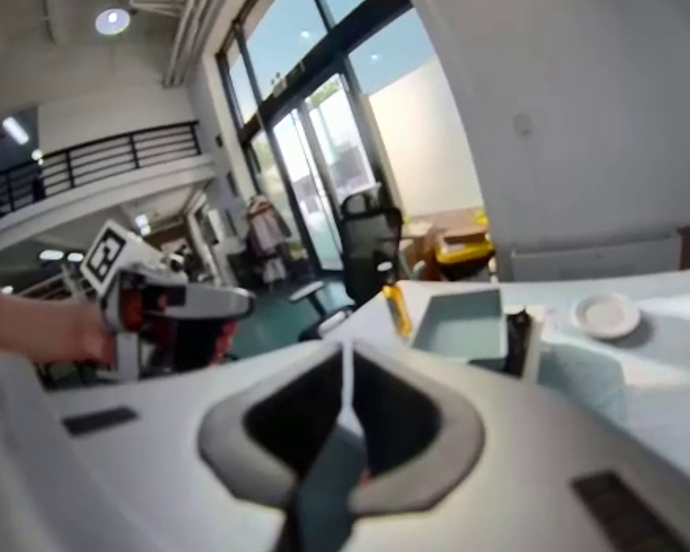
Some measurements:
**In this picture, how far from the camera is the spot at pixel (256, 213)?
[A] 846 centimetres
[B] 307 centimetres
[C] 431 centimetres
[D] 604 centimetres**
[B] 307 centimetres

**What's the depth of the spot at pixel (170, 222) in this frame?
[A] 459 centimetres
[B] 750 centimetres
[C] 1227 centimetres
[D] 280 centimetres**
[A] 459 centimetres

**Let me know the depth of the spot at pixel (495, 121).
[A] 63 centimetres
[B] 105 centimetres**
[B] 105 centimetres

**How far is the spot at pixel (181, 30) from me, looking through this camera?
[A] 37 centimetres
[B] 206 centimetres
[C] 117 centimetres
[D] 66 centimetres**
[B] 206 centimetres

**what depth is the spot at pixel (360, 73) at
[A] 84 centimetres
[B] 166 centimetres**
[B] 166 centimetres

